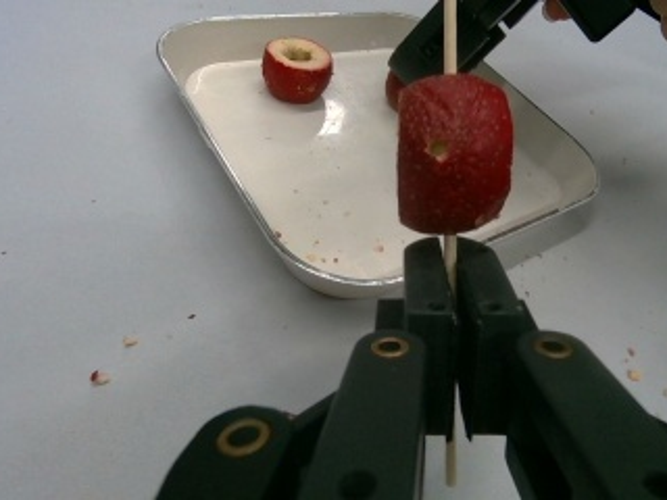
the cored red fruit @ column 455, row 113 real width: 19 millimeters
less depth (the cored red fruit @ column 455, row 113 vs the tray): the cored red fruit
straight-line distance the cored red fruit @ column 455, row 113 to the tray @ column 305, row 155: 115 millimeters
